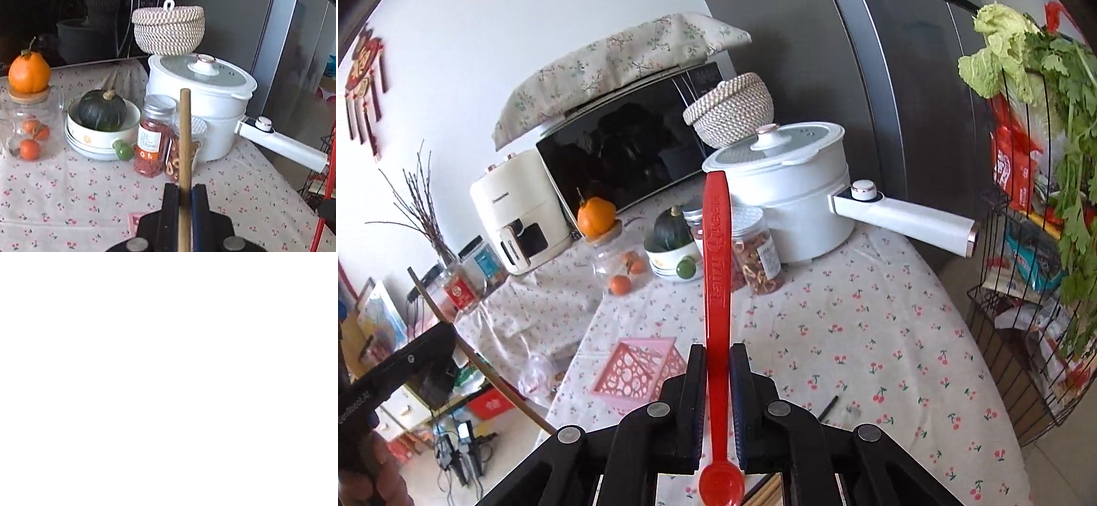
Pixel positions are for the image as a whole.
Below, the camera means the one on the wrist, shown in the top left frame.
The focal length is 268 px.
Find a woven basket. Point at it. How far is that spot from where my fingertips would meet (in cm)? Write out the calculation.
Where the fingertips would meet: pixel (183, 194), depth ≈ 13.1 cm
Woven basket: pixel (169, 30), depth ≈ 53.4 cm
Ahead = object depth - fingertip depth = 53.4 - 13.1 = 40.3 cm
Right of the fingertips ≈ -3.1 cm
Down from the fingertips ≈ -23.2 cm
Distance = √(ahead² + right² + down²) = √(40.3² + (-3.1)² + (-23.2)²) = 46.6 cm
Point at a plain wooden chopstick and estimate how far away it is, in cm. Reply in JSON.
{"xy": [184, 164], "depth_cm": 13.1}
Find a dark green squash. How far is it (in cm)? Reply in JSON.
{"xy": [101, 110], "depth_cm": 48.9}
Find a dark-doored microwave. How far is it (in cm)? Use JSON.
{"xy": [66, 17], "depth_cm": 51.9}
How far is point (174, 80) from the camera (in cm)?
48.1
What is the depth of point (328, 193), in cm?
23.0
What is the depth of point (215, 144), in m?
0.544
